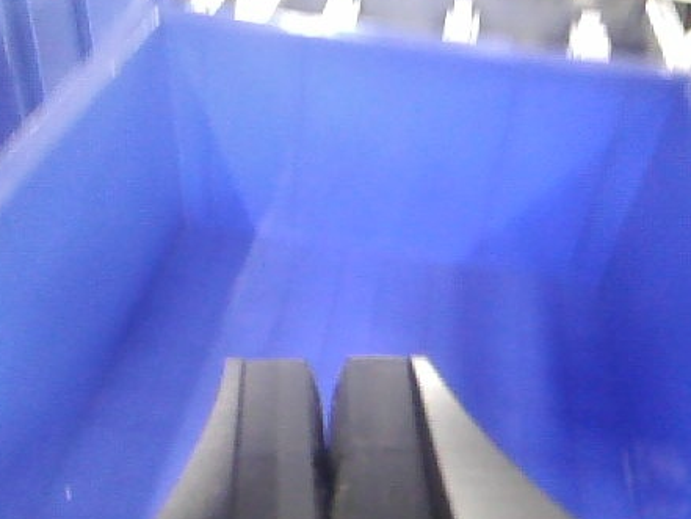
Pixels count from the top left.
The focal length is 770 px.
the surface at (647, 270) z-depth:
471 mm.
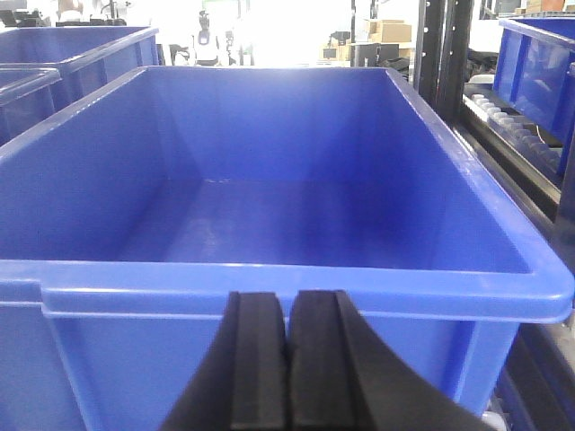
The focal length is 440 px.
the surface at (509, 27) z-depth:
924 mm.
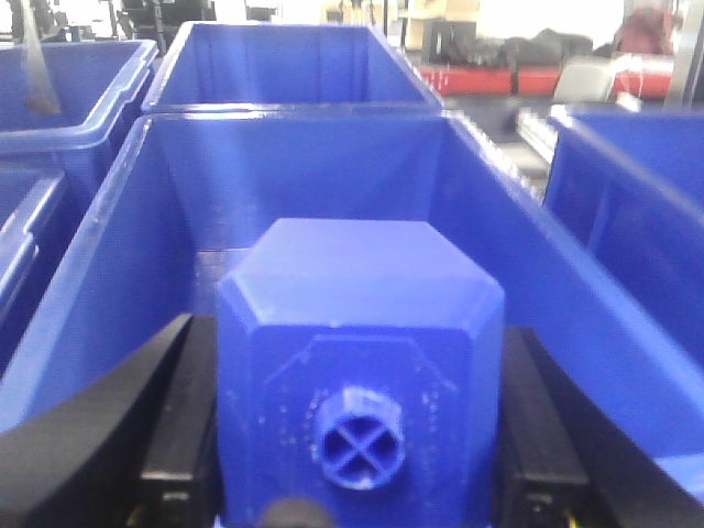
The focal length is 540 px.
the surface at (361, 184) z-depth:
638 mm.
